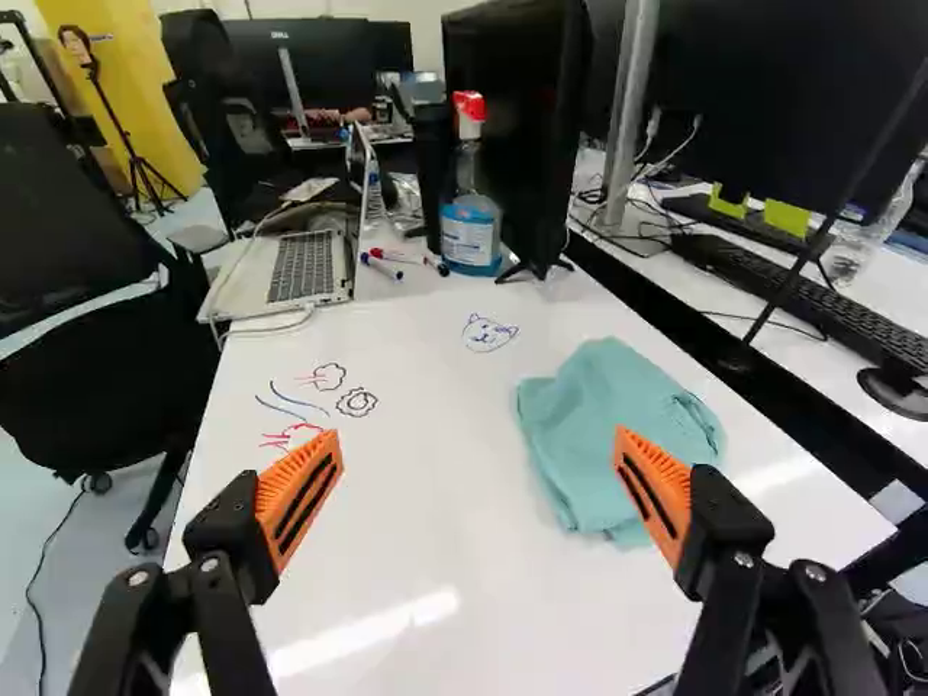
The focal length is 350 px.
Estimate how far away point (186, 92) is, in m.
0.920
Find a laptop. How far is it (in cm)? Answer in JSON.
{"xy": [290, 270], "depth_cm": 62.8}
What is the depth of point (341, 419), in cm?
38.8
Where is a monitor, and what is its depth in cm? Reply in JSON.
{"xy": [508, 129], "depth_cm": 51.6}
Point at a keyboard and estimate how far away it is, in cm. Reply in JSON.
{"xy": [812, 302], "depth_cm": 50.6}
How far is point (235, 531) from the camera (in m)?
0.109
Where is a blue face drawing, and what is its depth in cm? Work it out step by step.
Position in the image: (487, 334)
Edge pixels: (463, 327), (508, 343)
Size in pixels = sqrt((508 - 463)^2 + (343 - 327)^2) = 48 px
Physical size ≈ 7.3 cm
Distance from the camera = focal length * physical size / size in pixels = 350 * 7.3 / 48 = 53.2 cm
